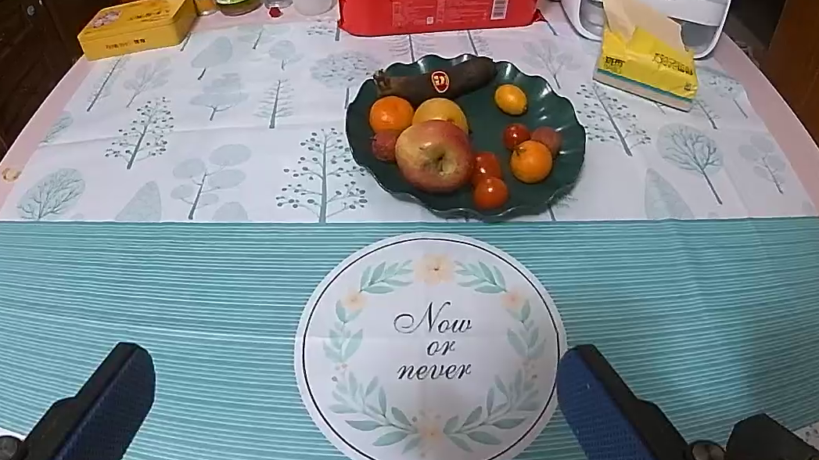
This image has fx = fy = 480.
between the red-yellow apple located at (432, 152) and the yellow tissue pack located at (646, 61), the smaller one irl is the red-yellow apple.
With respect to the sticker located at (429, 343), the yellow tissue pack located at (646, 61) is positioned to the right in the frame.
From the camera's view, relative to the red-yellow apple located at (432, 152), the yellow tissue pack located at (646, 61) is on the right.
The position of the dark green plate located at (546, 106), relative to the sticker located at (429, 343) in the camera's left/right, up/down and forward/back directions, is 15.5 cm to the right, 21.1 cm up and 14.1 cm forward.
